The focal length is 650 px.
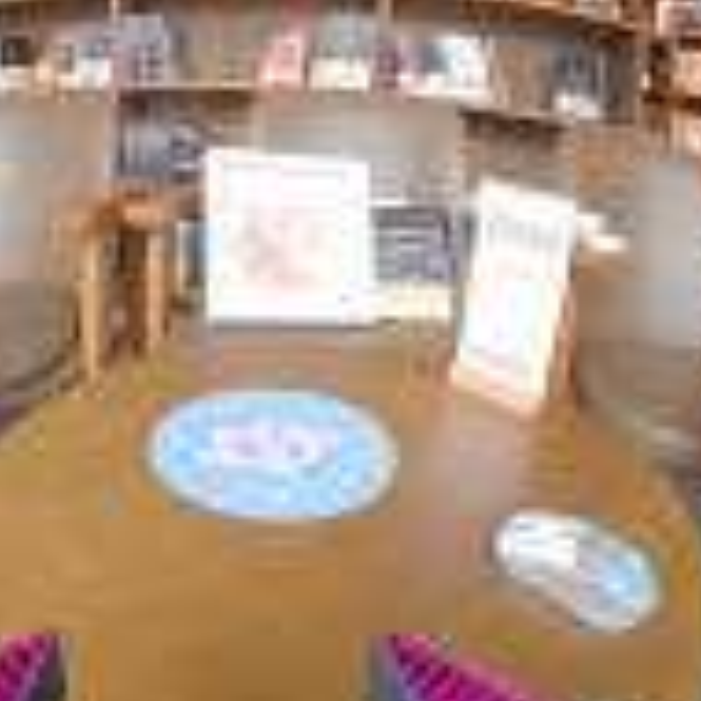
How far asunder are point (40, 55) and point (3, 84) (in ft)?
0.572

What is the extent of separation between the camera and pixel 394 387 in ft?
2.207

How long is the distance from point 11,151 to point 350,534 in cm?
117.6

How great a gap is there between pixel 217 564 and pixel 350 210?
2.716ft

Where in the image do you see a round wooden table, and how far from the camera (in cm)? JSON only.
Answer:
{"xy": [136, 667], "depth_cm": 30.8}

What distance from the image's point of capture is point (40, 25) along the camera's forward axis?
2014 mm

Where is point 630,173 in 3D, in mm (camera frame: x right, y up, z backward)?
(605, 373, -1235)

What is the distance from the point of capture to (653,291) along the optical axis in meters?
1.235

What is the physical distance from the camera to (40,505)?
1.376 ft

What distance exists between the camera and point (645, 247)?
1.233 meters

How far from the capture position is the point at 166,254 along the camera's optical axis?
1.052 meters

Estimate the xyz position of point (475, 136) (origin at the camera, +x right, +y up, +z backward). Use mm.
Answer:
(481, 777, -2251)

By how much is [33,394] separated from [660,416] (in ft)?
3.190

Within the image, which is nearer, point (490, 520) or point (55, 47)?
point (490, 520)

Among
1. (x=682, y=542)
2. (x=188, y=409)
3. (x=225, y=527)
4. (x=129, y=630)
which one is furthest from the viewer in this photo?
(x=188, y=409)

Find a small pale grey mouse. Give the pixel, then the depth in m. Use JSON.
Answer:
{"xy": [579, 564], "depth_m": 0.388}

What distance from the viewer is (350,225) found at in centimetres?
112.2

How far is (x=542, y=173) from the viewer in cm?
231.1

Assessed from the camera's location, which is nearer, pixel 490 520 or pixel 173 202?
pixel 490 520
